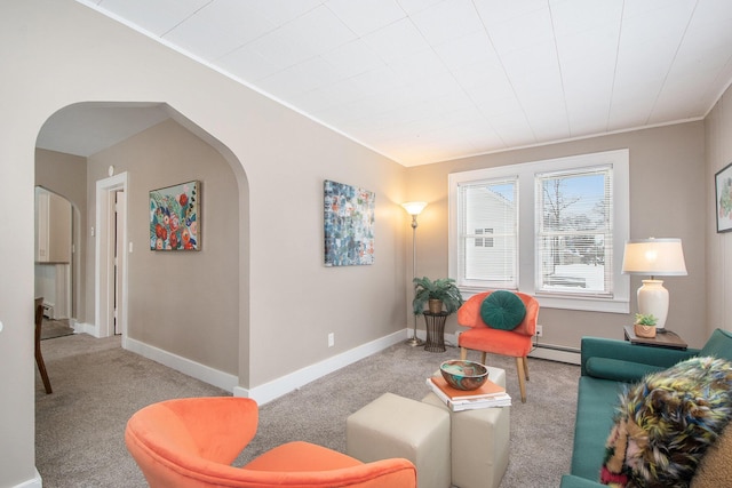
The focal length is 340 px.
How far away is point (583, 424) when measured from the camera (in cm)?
151

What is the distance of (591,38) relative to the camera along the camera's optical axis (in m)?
2.03

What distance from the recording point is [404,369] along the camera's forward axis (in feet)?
11.3

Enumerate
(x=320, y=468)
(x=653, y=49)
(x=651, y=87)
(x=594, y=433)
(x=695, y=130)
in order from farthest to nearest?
(x=695, y=130) → (x=651, y=87) → (x=653, y=49) → (x=594, y=433) → (x=320, y=468)

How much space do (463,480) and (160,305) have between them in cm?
323

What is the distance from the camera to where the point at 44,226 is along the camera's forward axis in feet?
18.9

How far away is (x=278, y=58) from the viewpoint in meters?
2.26

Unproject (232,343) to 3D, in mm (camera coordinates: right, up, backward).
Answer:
(-1119, -835, -2869)

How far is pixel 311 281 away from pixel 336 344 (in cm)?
77

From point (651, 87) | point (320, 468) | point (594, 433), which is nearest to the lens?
point (320, 468)

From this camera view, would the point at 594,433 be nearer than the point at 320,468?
No

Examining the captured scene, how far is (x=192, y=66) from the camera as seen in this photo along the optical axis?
2246mm

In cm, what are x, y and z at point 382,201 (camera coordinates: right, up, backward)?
(21, 53, -429)

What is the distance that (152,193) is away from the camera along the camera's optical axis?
3.55m

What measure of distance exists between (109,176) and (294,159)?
2.85 metres

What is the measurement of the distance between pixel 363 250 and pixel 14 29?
296cm

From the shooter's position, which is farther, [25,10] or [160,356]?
[160,356]

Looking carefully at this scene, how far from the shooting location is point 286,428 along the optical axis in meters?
2.31

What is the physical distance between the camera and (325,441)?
214cm

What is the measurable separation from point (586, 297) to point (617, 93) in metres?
1.98

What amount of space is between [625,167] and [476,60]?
225cm

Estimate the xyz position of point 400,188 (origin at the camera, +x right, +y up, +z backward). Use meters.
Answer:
(0.48, 0.77, -4.68)

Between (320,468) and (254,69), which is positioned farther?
(254,69)
